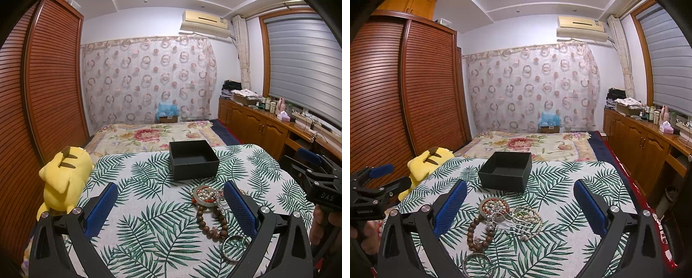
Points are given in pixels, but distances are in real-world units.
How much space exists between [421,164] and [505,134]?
1117 mm

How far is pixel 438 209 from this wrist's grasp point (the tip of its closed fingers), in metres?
0.084

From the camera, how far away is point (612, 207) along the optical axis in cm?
6.2

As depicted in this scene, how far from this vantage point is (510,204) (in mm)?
301

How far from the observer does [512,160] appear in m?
0.441

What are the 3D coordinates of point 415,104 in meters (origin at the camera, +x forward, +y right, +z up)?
(0.744, -0.820, 0.312)

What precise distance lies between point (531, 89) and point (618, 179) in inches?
79.80

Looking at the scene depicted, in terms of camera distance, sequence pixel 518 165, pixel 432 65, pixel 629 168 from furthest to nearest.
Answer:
pixel 629 168 → pixel 432 65 → pixel 518 165

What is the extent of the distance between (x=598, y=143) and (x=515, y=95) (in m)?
1.537

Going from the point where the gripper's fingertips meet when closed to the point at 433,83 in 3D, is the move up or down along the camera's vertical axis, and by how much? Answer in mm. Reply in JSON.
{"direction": "up", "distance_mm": 591}

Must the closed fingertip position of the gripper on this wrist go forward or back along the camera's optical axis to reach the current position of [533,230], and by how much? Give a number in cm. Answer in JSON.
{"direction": "forward", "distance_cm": 9.8}

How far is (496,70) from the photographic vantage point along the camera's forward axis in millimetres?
2002

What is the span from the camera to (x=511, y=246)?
0.641 ft

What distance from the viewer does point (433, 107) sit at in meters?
0.964

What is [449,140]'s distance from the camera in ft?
3.969

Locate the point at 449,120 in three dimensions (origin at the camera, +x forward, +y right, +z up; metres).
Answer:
(1.209, -0.731, 0.245)

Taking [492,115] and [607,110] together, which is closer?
[607,110]

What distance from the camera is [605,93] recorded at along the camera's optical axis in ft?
5.918

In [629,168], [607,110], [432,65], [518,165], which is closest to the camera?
[518,165]

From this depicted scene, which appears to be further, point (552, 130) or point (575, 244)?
point (552, 130)

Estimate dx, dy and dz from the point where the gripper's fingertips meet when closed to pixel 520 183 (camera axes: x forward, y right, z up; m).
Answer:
(0.191, -0.001, -0.061)

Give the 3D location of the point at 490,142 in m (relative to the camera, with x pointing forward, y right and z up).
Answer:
(1.420, -0.322, 0.025)

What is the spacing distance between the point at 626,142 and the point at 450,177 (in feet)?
5.937

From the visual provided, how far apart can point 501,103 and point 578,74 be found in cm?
141.1

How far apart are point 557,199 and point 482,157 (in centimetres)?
92.8

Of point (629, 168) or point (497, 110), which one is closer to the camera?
point (629, 168)

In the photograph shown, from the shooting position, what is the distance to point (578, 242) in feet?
0.595
